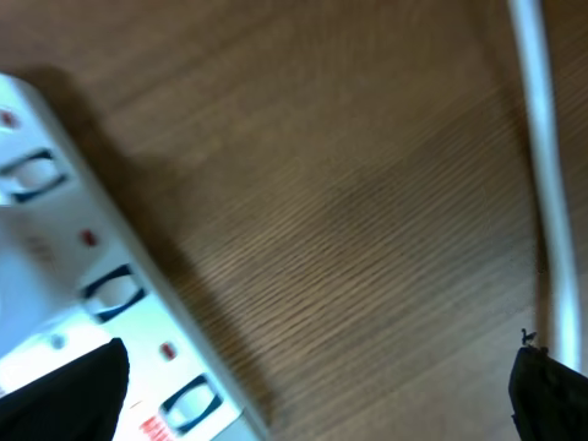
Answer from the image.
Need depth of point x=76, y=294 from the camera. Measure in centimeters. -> 15.1cm
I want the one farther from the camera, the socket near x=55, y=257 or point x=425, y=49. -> point x=425, y=49
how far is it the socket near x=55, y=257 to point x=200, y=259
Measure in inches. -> 2.3in
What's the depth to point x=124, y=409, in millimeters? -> 158mm
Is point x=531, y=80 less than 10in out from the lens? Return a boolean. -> true
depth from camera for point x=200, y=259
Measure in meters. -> 0.183m
